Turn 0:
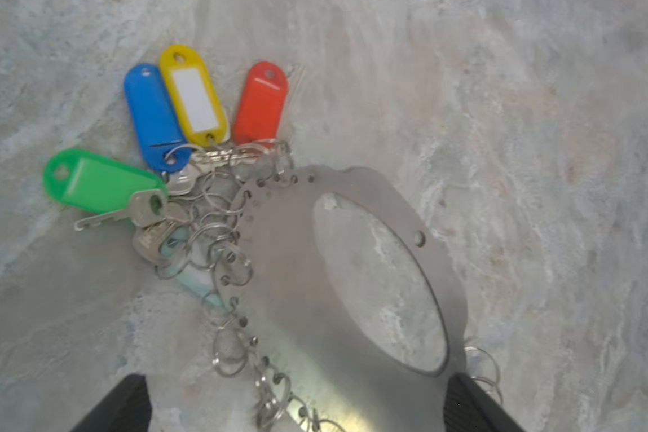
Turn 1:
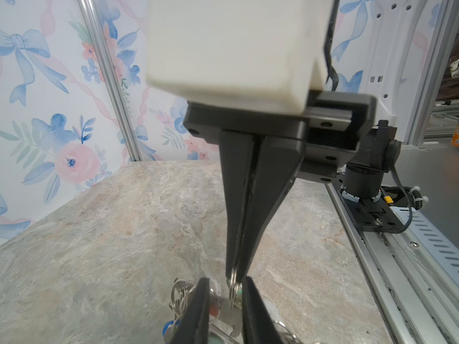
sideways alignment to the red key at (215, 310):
0.4 cm left
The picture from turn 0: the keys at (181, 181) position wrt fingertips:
5.1 cm left, 0.8 cm up and 9.4 cm forward
